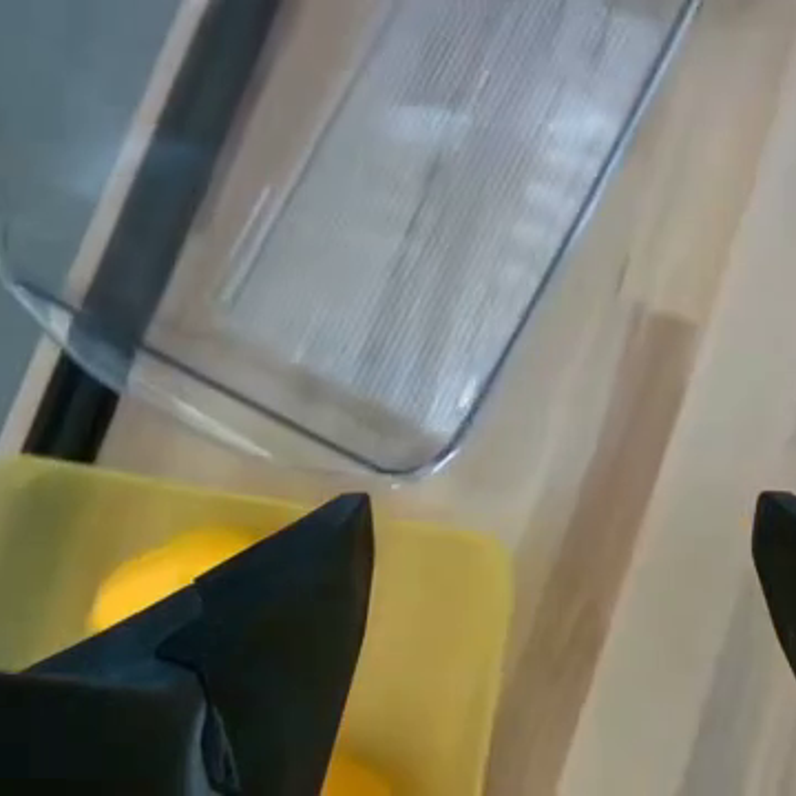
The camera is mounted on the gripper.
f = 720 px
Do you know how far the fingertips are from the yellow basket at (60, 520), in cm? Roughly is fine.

25 centimetres.

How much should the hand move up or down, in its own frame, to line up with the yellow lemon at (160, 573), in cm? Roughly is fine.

9 centimetres down.

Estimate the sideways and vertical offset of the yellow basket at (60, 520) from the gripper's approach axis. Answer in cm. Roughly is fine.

18 centimetres left / 8 centimetres down.

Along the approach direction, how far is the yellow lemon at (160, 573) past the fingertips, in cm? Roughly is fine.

12 centimetres.

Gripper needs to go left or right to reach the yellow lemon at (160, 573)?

Left.

